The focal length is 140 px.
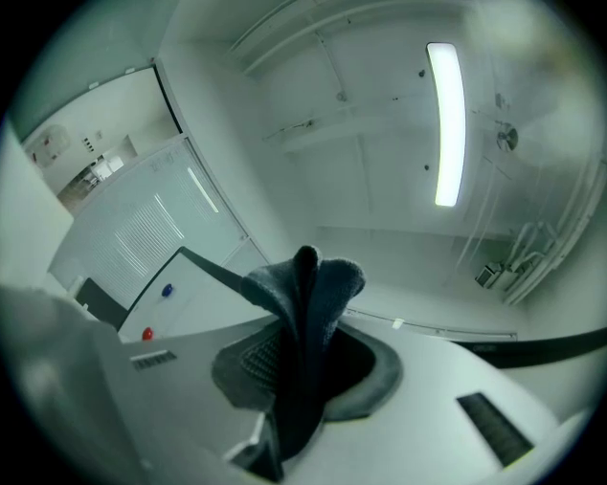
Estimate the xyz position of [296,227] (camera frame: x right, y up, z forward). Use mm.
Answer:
(-120, 257, 2409)

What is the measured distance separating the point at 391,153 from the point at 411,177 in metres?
0.412

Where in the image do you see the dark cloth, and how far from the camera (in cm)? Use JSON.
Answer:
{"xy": [304, 285], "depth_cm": 9.1}

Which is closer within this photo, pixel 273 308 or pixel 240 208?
pixel 273 308

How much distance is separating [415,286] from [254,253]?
2239 mm

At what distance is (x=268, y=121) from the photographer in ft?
5.455

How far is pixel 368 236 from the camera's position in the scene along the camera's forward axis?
2.414 metres

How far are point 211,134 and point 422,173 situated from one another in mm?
2475

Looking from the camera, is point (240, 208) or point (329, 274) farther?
point (240, 208)

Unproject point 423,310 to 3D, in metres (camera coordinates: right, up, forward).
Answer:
(1.556, -0.890, 1.441)

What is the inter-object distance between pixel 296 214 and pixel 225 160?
1.338 metres

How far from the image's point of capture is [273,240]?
2.038m

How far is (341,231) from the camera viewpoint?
2.744 meters

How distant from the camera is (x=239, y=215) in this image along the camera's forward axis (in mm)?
1570

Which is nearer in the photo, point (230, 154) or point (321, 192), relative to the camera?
point (230, 154)

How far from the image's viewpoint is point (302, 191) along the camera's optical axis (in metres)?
2.423

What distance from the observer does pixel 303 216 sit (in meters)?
2.539

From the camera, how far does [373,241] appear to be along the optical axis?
7.596ft
